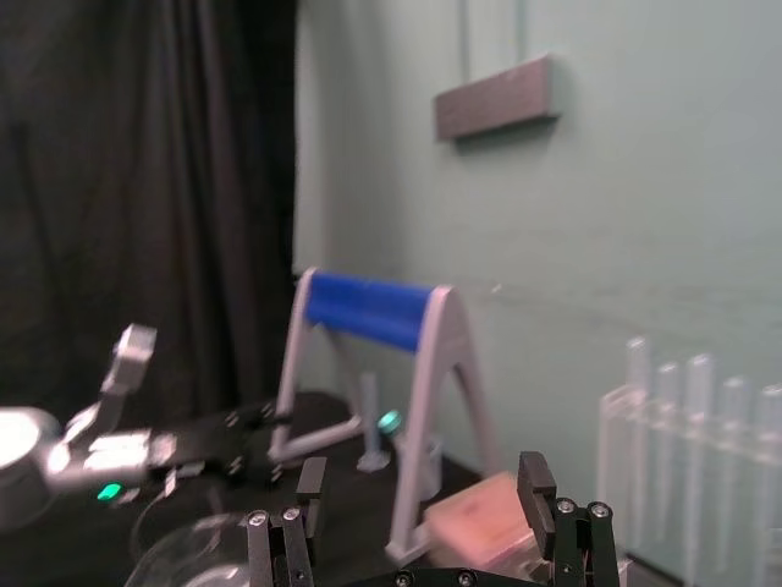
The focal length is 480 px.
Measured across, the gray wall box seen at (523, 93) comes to 8.7cm.
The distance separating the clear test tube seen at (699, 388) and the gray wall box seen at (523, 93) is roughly 56.4cm.
